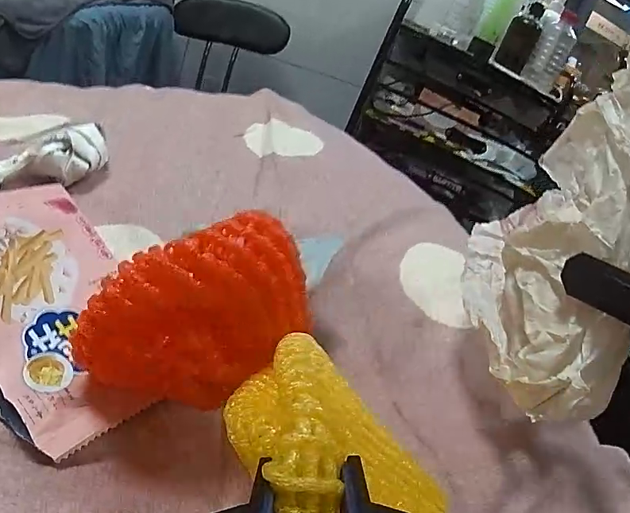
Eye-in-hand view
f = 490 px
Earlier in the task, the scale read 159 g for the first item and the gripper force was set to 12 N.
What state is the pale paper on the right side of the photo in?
It is crumpled and wrinkled.
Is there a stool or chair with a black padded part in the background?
Yes, there is.
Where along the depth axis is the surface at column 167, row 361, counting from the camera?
Approximately 147 mm.
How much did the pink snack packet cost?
Can't tell from the photo.
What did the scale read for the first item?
159 g
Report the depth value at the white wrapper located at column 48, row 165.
Estimated at 252 mm.
